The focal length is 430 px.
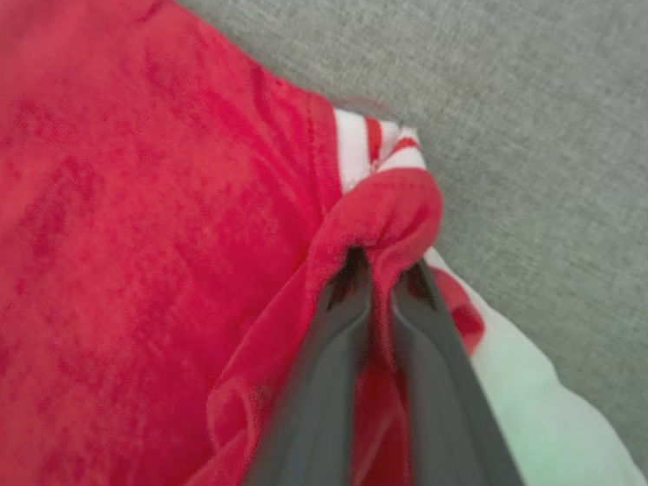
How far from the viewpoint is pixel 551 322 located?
0.340 feet

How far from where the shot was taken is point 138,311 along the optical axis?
10.2cm

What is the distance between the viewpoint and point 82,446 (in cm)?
10.6

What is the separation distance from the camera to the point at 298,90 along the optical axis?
96 mm

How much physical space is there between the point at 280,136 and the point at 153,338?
0.180 ft

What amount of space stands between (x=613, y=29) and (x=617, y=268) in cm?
6.2

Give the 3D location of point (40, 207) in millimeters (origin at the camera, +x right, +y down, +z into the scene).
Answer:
(-62, -8, 99)

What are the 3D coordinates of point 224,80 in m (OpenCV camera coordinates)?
(-0.022, -0.037, 0.096)

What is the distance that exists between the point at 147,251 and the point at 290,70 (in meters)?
0.052

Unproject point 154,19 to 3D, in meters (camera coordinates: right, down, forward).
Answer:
(-0.038, -0.050, 0.095)

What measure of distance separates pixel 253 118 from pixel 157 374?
63 mm

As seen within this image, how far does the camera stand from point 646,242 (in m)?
0.102

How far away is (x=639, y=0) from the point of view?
3.78 inches

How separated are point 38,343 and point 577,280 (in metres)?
0.130

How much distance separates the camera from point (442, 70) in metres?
0.096

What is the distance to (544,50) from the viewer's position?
9.6 cm

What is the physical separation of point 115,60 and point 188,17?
0.019 meters

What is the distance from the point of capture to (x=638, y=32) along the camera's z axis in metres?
0.097
